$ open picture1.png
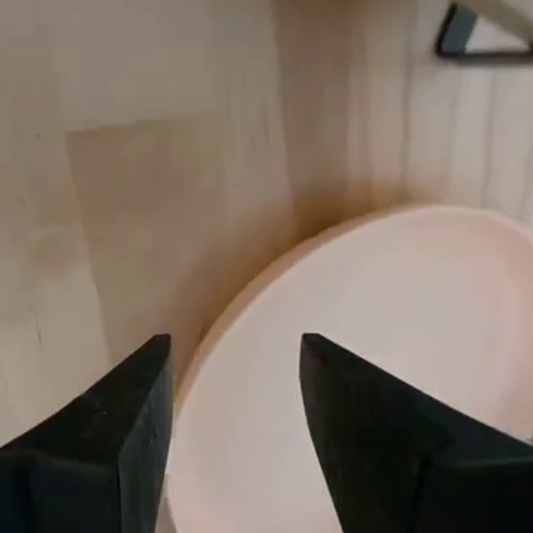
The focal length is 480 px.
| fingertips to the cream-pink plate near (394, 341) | 123 millimetres. |
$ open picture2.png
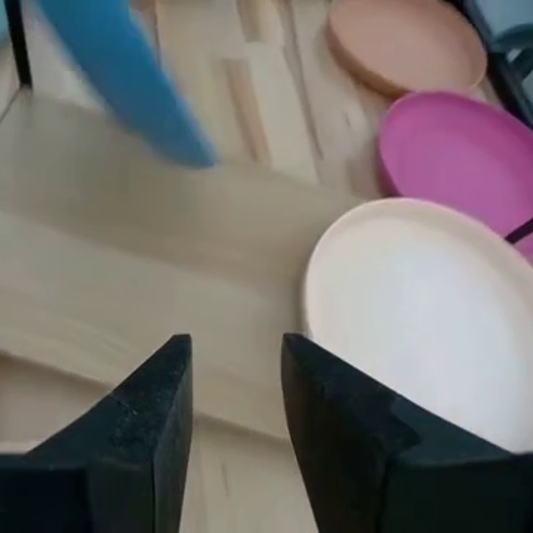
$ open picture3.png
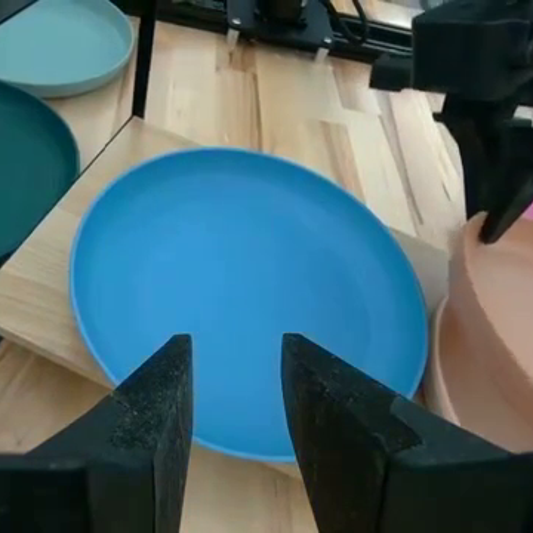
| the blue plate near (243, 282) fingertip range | 178 millimetres. |
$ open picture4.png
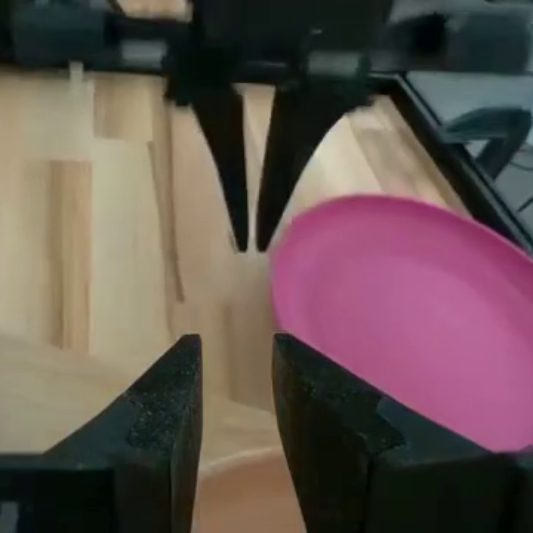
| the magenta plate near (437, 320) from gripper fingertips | 236 millimetres. |
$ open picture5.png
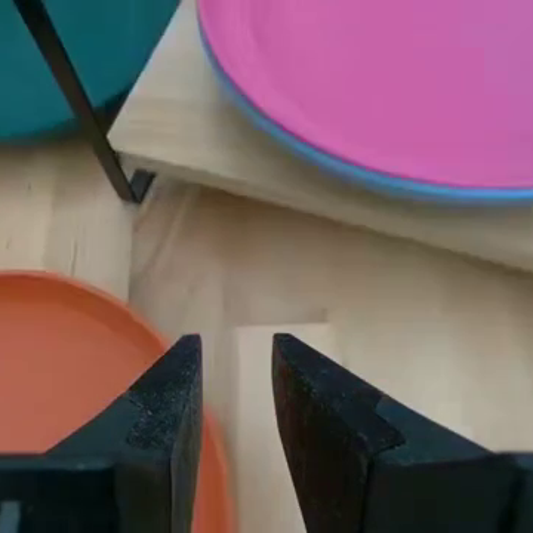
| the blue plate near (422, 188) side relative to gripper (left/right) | Right. |
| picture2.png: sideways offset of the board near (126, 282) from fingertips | Left by 57 millimetres. |
